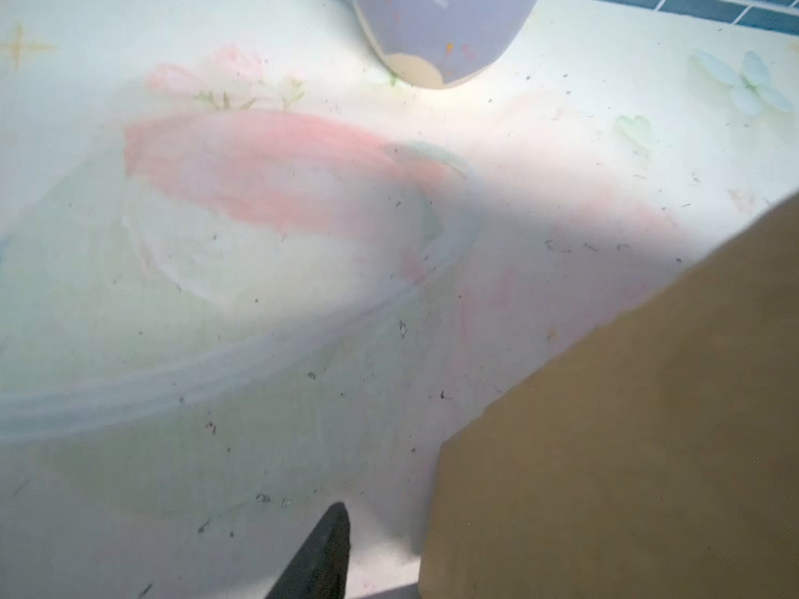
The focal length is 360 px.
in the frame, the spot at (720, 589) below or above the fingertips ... below
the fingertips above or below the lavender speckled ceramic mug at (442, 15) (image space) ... below
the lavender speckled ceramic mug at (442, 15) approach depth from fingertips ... 16.6 centimeters
